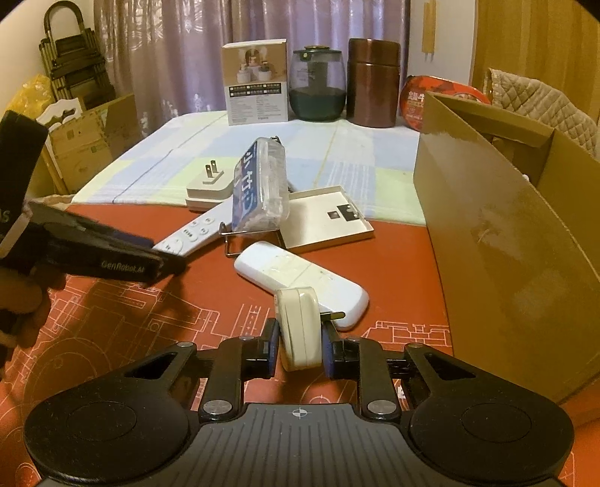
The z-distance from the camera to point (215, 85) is 131.9 cm.
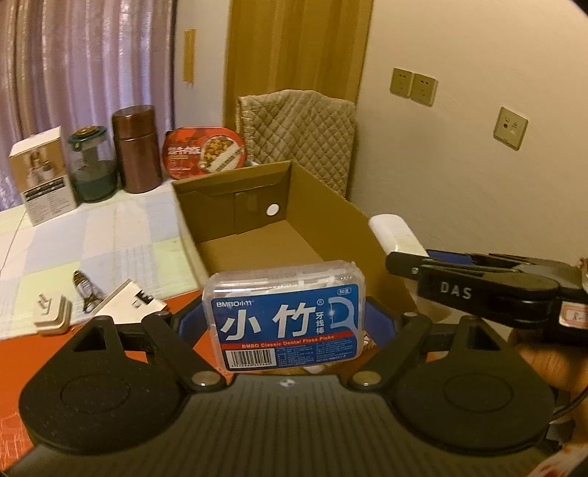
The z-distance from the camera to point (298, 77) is 74.6 cm.
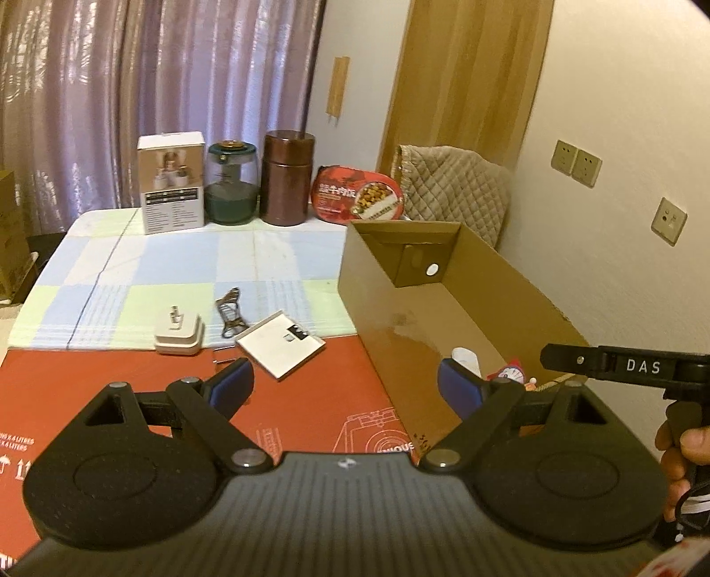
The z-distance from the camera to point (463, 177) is 86.1 cm.
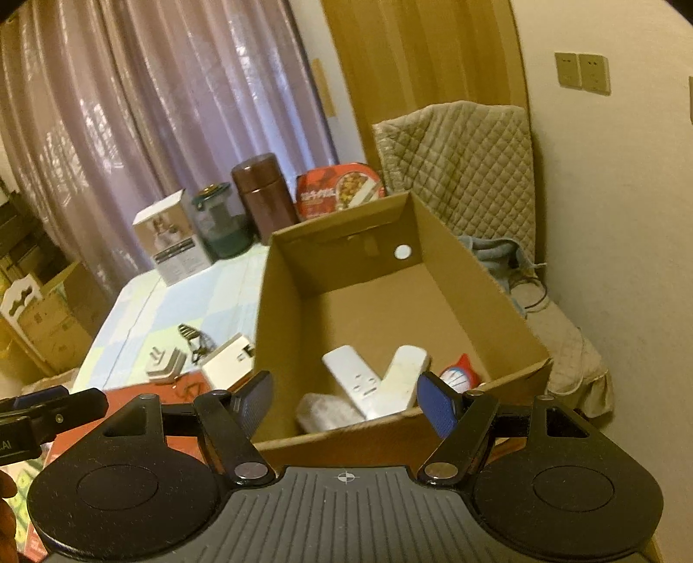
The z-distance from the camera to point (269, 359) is 30.3 cm.
